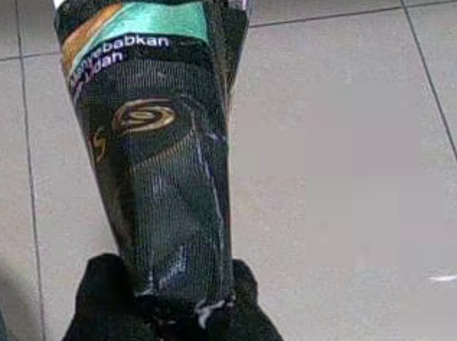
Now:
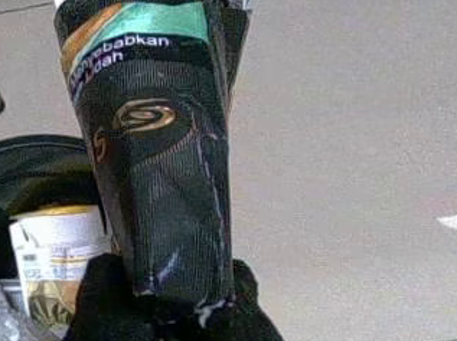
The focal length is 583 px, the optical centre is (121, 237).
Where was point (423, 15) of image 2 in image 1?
[330, 98]
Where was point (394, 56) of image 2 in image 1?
[297, 138]
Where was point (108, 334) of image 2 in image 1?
on the gripper
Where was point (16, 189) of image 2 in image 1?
out of view
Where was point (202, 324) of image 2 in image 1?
on the gripper
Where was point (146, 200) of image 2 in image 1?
on the gripper
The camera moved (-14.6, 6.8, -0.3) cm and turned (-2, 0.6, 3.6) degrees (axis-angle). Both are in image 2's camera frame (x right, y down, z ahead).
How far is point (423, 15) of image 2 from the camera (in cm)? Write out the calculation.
Match in image 1: (330, 98)
Lens distortion: small
With the camera's turn undone = (330, 98) rotated by (2, -0.6, -3.6) degrees = (315, 64)
Parallax in x = 315 - 423 = -108 px
Pixels from centre = 315 - 121 = 194 px
Depth = (focal length · move right - pixels from centre · move ahead) / parallax = (583 · (-14.6) - 194 · (-0.3)) / (-108) = (-8511.8 - (-58.2)) / (-108) = -8453.6 / (-108) = 78.3 cm
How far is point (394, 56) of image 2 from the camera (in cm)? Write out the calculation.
Match in image 1: (297, 138)
Lens distortion: small
With the camera's turn undone = (297, 138) rotated by (2, -0.6, -3.6) degrees = (284, 107)
Parallax in x = 284 - 394 = -110 px
Pixels from centre = 284 - 121 = 163 px
Depth = (focal length · move right - pixels from centre · move ahead) / parallax = (583 · (-14.6) - 163 · (-0.3)) / (-110) = (-8511.8 - (-48.9)) / (-110) = -8462.9 / (-110) = 76.9 cm
